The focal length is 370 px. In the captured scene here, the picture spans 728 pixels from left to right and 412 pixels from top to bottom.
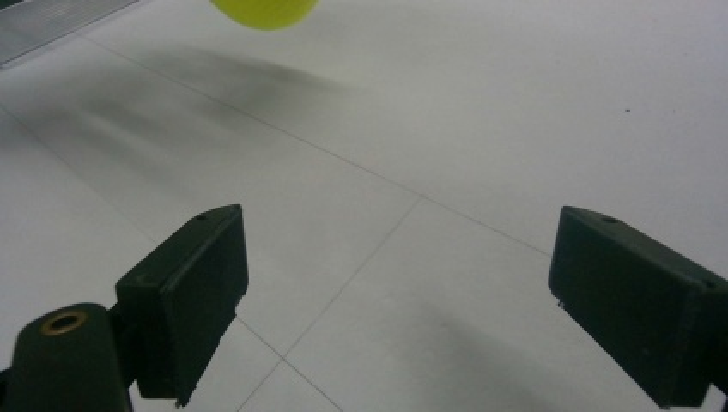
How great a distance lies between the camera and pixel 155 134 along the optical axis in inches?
9.42

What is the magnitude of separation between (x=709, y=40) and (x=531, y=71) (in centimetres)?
11.0

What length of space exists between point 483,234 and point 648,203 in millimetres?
72

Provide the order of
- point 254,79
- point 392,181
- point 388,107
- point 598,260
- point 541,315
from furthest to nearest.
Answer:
point 254,79, point 388,107, point 392,181, point 541,315, point 598,260

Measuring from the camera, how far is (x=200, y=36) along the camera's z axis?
1.065 ft

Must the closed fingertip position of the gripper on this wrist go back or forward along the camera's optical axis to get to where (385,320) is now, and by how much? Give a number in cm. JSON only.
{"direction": "forward", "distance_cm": 3.0}

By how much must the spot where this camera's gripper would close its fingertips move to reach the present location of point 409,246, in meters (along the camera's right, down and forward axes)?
(0.011, 0.011, 0.049)

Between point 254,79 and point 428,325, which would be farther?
point 254,79

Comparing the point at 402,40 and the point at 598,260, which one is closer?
the point at 598,260

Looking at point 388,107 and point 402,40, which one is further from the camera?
point 402,40

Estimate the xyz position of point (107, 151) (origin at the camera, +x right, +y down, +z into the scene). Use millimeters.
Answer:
(-162, -34, 234)

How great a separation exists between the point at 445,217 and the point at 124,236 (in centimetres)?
15.9

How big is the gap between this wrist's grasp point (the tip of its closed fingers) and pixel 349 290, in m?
0.051

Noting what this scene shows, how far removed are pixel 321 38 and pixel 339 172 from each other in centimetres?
15.3

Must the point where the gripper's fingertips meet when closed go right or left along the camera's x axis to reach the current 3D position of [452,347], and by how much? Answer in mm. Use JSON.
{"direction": "right", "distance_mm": 23}

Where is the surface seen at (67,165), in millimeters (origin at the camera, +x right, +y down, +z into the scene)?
(-183, -25, 229)

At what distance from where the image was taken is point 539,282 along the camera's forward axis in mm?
143

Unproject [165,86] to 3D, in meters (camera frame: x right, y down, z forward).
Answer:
(-0.147, -0.089, 0.276)

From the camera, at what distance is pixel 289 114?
235mm

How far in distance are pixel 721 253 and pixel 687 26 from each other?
0.184 metres

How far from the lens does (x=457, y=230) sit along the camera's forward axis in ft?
0.536

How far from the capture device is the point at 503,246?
6.12 inches

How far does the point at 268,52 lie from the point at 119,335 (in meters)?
0.269

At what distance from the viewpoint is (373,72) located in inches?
9.96

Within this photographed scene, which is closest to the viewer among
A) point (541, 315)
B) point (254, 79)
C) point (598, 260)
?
point (598, 260)

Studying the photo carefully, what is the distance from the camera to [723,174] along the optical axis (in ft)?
0.540

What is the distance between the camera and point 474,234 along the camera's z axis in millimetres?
161
